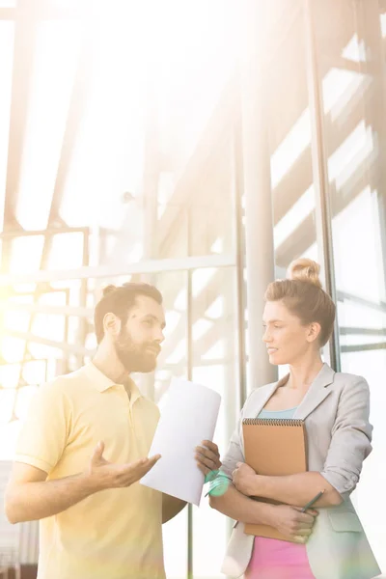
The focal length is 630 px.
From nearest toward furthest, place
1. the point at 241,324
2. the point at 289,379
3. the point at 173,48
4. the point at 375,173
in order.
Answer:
1. the point at 289,379
2. the point at 375,173
3. the point at 241,324
4. the point at 173,48

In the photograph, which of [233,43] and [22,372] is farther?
[22,372]

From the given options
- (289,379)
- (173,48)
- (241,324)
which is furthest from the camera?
(173,48)

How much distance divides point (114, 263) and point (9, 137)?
2488mm

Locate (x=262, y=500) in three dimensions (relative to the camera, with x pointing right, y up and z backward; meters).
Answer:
(0.22, -0.66, -1.97)

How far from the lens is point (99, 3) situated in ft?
16.0

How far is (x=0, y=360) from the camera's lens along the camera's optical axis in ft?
23.4

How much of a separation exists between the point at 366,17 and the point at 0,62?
11.2 ft

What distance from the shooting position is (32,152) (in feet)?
22.5

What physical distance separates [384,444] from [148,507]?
104 centimetres

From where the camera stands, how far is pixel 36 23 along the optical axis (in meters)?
4.95

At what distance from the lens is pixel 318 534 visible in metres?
1.85

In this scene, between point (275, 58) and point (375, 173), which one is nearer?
point (375, 173)

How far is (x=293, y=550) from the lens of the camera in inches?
74.4

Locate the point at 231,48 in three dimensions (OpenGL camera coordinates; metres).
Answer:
(0.29, 1.84, -4.83)

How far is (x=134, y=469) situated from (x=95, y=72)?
453 centimetres

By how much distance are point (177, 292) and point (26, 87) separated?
7.67 ft

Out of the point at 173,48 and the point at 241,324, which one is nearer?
the point at 241,324

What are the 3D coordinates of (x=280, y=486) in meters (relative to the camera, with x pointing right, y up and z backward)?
(0.26, -0.58, -1.87)

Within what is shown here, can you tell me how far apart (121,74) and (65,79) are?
505 mm

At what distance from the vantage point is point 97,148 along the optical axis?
21.9 feet

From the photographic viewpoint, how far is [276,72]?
4.02 m

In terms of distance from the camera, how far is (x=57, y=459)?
2.08 meters
